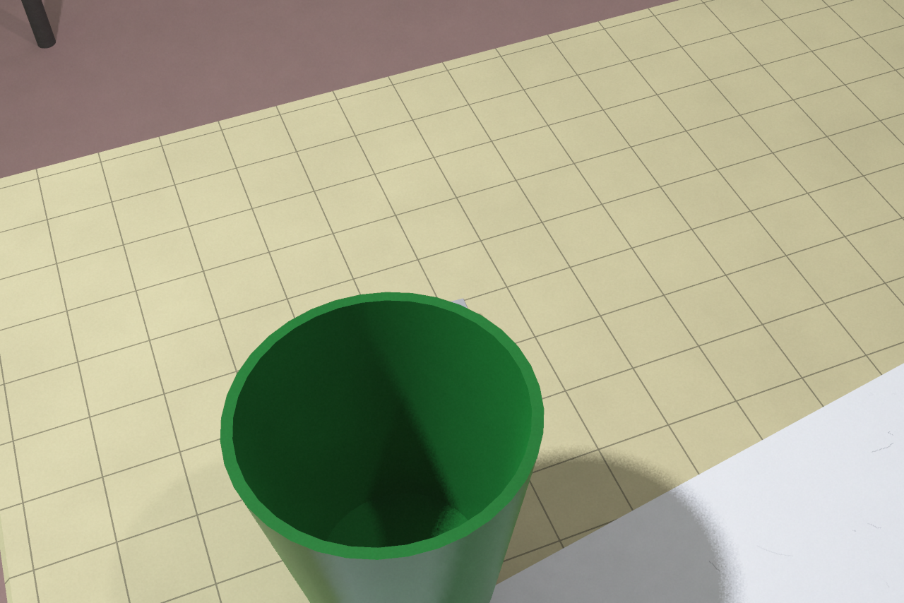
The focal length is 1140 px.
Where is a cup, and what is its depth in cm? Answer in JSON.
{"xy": [385, 448], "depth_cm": 34.1}
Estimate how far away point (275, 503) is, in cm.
30.5
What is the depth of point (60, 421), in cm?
38.4
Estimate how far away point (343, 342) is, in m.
0.31
